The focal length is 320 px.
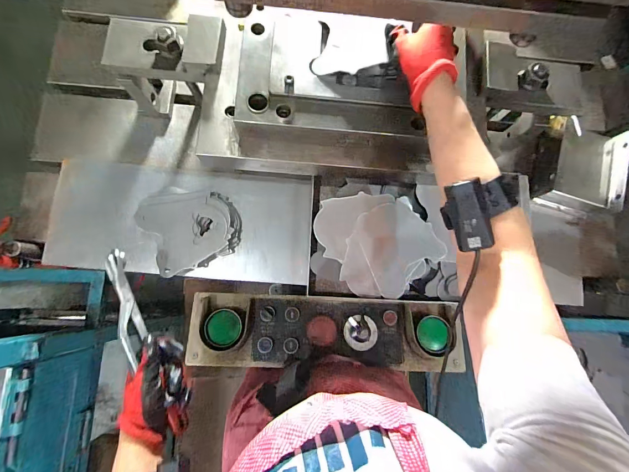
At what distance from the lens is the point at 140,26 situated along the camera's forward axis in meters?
0.497

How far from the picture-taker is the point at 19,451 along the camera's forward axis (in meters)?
0.545

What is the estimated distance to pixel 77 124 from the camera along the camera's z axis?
619mm

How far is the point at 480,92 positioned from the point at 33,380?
2.961 feet

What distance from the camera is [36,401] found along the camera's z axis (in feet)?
1.890

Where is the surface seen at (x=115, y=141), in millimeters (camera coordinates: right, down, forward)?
(-386, -184, 625)

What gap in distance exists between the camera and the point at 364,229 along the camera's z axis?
54.2 centimetres

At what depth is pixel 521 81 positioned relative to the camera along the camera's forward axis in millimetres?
517

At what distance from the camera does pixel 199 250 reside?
1.846ft

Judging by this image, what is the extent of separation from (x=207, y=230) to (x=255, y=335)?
0.779 ft

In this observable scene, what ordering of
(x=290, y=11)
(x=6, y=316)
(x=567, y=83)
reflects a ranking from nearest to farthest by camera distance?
(x=290, y=11) → (x=567, y=83) → (x=6, y=316)

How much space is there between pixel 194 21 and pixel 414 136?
36.6cm

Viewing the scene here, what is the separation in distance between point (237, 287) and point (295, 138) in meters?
1.051

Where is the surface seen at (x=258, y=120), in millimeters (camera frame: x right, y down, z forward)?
(-76, -155, 432)

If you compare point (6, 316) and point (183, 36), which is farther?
point (6, 316)

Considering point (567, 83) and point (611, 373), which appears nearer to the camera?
point (567, 83)

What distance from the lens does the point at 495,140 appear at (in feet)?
2.236

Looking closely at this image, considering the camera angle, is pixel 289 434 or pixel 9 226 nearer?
pixel 289 434

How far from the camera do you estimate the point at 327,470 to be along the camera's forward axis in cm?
25.2

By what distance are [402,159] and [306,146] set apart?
5.76 inches

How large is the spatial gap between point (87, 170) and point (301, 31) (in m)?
0.474

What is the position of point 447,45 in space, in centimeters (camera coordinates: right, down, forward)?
(15.7, -22.5, 38.0)

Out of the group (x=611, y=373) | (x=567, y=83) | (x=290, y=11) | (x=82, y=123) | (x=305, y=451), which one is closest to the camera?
(x=305, y=451)
